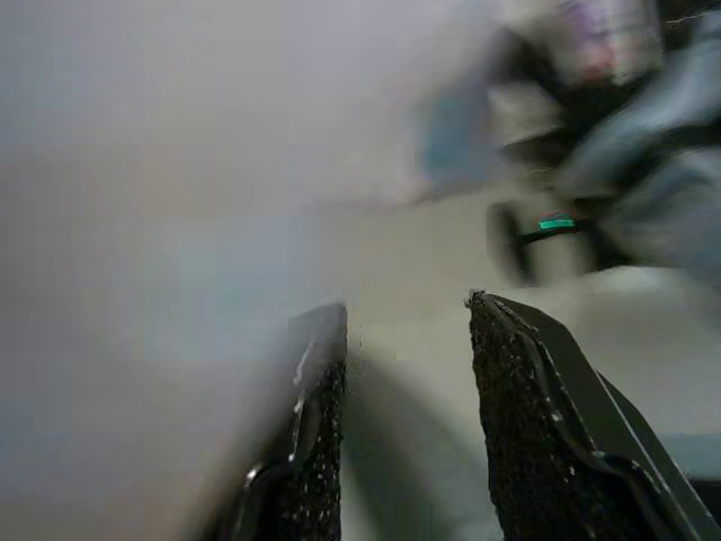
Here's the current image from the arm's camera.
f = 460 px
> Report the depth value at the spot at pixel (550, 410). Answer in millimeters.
It's roughly 63 millimeters from the lens.
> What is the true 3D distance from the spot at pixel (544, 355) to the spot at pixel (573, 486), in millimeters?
Close to 18 millimeters.
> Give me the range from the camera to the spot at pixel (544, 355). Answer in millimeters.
I'd say 70 millimeters.
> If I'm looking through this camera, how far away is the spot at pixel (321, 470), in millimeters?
I'd say 72 millimeters.
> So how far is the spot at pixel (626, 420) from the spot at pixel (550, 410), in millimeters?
~10 millimeters
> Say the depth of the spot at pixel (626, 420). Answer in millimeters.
Looks like 61 millimeters.
